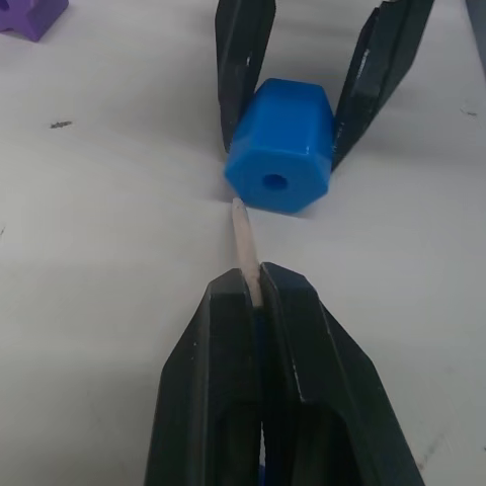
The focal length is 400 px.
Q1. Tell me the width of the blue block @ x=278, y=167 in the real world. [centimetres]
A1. around 2.8 centimetres

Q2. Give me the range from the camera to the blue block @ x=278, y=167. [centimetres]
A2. around 11.0 centimetres

